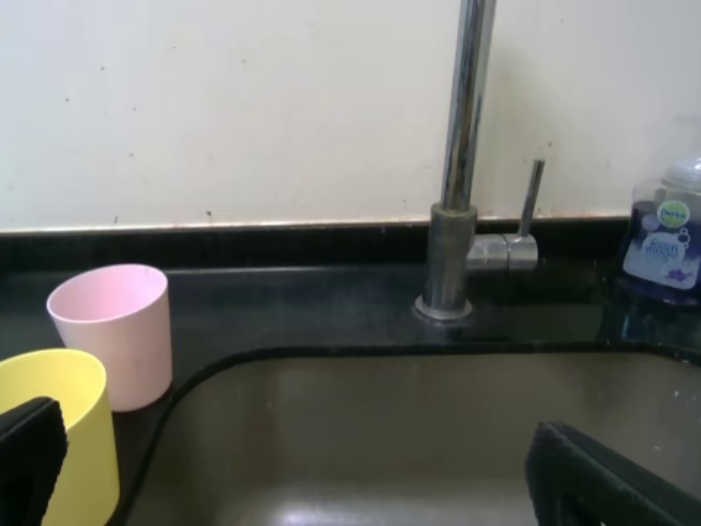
Looking at this frame, should the TCP go left to align with the faucet?
(a) Yes (b) No
b

Looking down the gripper's axis, how far ahead of the tips is the faucet?
(a) 0.28 meters (b) 0.46 meters (c) 0.77 meters (d) 0.17 meters
a

depth of the pink cup at pixel (108, 306)
(a) 0.78 meters (b) 0.34 meters (c) 0.52 meters (d) 0.23 meters
b

Project the fingertip-to-yellow cup at pixel (59, 373) vector onto the approach axis: how long is it?
(a) 0.04 meters (b) 0.07 meters (c) 0.13 meters
c

Would you say the pink cup at pixel (108, 306) is left or right of the gripper?
(a) left (b) right
a

